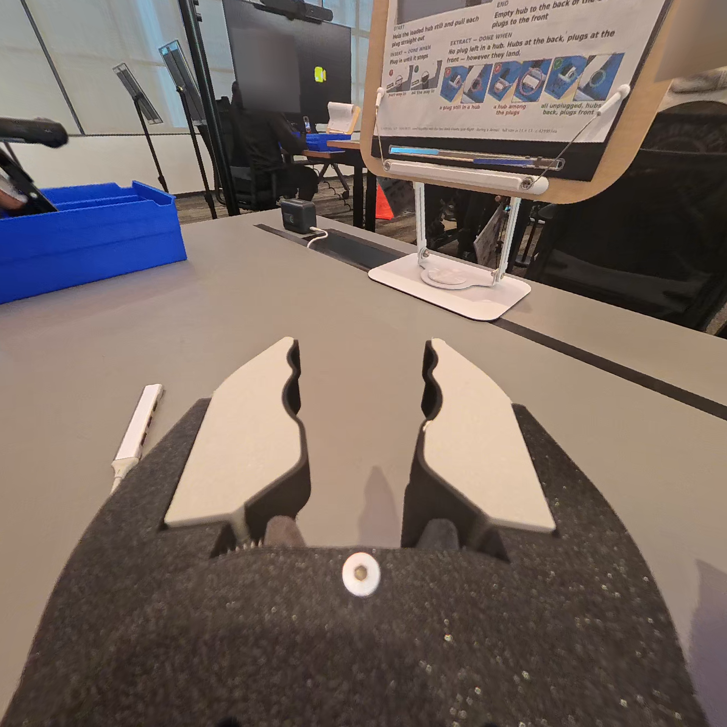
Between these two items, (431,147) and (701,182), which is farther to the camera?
(701,182)

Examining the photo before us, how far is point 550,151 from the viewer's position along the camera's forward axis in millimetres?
310

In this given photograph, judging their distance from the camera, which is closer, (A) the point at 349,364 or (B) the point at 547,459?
(B) the point at 547,459

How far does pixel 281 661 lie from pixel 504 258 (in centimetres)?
49.1

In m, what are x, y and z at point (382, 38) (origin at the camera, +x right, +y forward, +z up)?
(0.024, 0.386, 0.412)

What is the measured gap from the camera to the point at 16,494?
21.1 cm

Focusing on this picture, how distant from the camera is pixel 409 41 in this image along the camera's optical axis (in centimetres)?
36.4

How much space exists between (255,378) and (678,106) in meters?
1.160

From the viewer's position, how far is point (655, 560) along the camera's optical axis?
184 millimetres

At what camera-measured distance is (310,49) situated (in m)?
3.633

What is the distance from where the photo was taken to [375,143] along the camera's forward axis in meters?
0.433

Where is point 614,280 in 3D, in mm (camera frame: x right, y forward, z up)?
(795, 966, 263)

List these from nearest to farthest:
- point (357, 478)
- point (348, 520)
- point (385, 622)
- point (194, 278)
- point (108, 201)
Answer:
point (385, 622), point (348, 520), point (357, 478), point (194, 278), point (108, 201)

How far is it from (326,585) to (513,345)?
366mm

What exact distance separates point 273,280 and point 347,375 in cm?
26.3

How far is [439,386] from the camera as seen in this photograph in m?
0.098

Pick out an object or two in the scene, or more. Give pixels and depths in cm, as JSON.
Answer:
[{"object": "grey table", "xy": [393, 306], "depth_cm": 43.0}, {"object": "slim white USB hub", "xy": [139, 425], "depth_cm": 25.1}]

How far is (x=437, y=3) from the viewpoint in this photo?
0.332m
